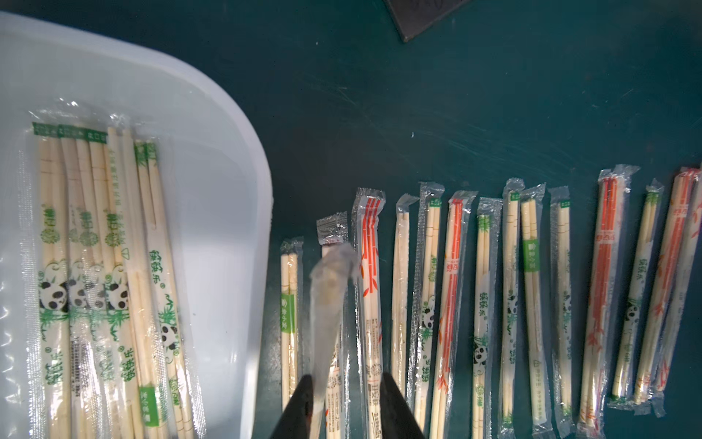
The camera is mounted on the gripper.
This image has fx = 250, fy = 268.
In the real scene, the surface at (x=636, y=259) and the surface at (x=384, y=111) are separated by 11 in, point to point.
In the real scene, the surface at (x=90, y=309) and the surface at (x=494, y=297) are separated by 12 in, point to point.
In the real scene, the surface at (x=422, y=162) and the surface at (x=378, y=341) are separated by 5 in, point to point.
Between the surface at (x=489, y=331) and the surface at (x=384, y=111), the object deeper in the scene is the surface at (x=489, y=331).
